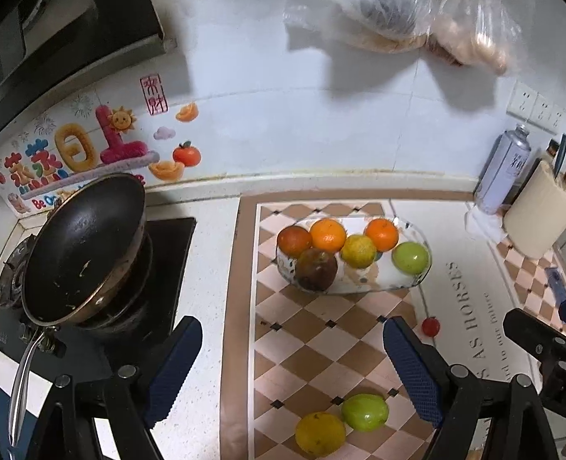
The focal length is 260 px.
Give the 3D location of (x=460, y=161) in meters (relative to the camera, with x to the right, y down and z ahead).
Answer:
(0.429, -0.174, 0.495)

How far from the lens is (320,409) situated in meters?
0.282

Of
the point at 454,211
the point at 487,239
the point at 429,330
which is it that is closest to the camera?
the point at 429,330

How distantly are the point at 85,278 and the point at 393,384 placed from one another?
0.559 meters

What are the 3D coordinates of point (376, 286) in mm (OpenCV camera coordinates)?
(150, 89, 384)

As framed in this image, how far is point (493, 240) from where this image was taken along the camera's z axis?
43.8 centimetres

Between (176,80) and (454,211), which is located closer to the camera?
(176,80)

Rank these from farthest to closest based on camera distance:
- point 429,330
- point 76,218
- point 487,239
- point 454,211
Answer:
point 454,211, point 487,239, point 76,218, point 429,330

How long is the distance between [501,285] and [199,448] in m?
0.615

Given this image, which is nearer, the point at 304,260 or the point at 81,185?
the point at 304,260

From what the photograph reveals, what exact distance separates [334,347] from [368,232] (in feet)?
0.662

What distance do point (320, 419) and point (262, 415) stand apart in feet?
0.296

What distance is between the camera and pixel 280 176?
535mm

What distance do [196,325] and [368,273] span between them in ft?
1.179

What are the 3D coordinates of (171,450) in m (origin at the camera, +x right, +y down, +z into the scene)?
(-0.166, 0.312, 0.238)

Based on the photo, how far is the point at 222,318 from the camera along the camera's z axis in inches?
15.04

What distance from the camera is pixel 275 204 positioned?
1.773 feet

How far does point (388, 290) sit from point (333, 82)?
0.357m

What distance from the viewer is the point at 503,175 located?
1.355ft

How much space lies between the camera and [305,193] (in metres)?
0.556

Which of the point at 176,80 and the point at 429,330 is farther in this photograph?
the point at 176,80

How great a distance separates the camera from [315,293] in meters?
0.373

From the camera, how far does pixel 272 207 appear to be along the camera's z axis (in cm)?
53.3
